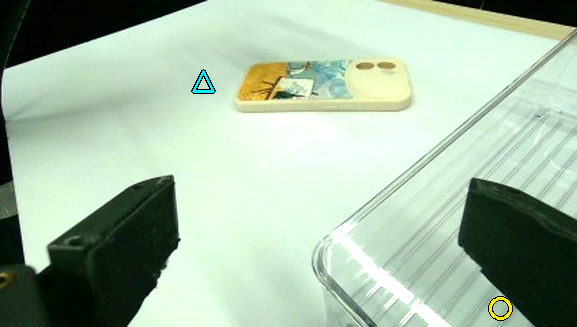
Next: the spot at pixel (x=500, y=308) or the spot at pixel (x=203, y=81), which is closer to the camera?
the spot at pixel (x=500, y=308)
